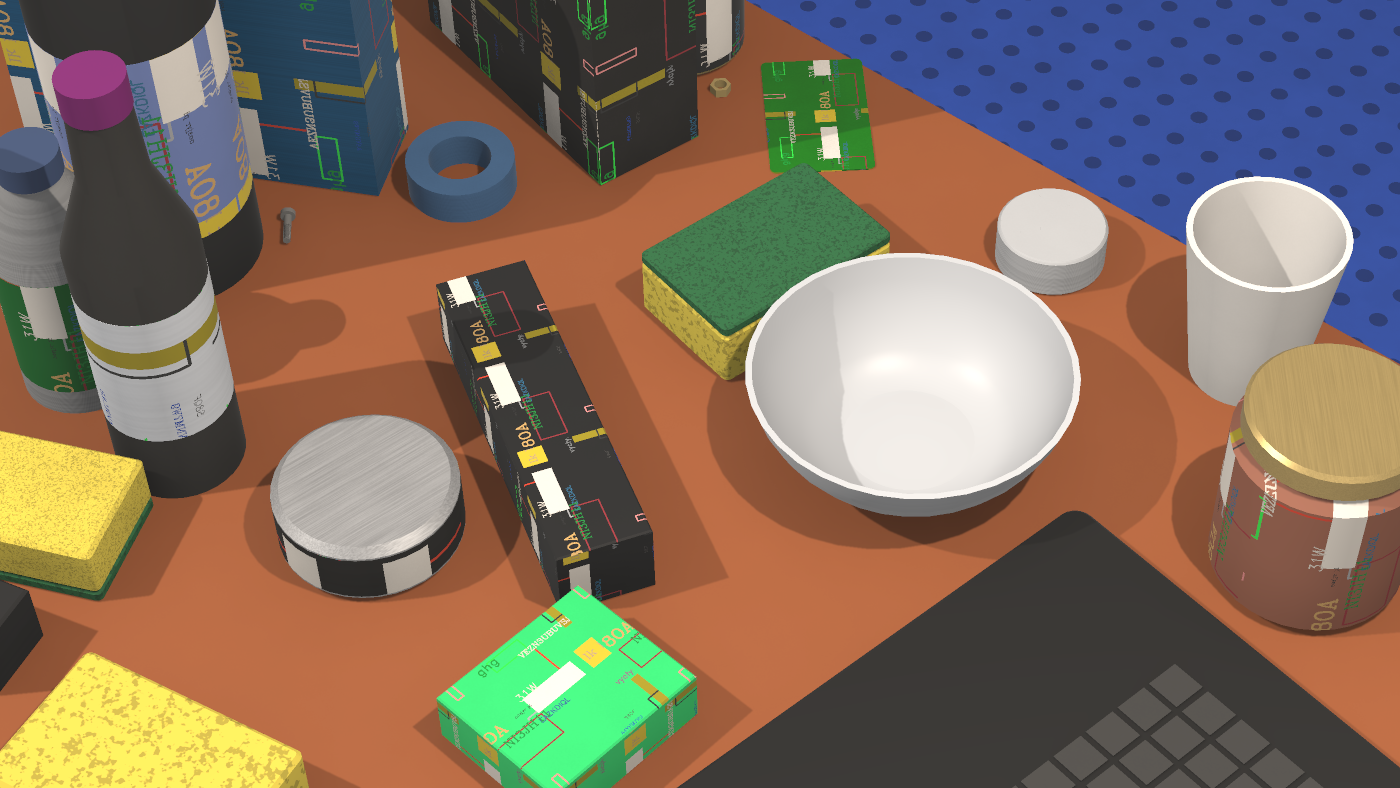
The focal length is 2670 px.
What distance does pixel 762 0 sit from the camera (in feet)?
8.107

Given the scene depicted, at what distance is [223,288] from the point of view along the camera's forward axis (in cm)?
131.9

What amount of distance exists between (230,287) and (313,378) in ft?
0.255

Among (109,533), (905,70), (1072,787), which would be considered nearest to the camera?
(1072,787)

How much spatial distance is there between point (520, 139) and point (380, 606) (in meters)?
0.309

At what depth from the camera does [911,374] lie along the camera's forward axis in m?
1.268

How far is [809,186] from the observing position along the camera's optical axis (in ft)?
4.296

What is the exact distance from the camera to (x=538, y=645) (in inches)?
44.73

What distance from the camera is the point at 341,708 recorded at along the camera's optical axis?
115.0cm

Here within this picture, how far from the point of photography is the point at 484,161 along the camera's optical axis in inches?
54.06

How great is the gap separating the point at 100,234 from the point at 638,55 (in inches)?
12.46

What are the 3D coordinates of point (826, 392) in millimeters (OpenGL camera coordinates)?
(59, 1, -1256)

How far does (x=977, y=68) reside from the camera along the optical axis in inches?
94.56

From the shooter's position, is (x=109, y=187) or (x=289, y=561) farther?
(x=289, y=561)

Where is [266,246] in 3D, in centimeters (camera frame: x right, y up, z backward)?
(-21.8, 7.4, -134.2)

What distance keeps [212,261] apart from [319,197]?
0.084m

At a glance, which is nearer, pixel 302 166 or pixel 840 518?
pixel 840 518
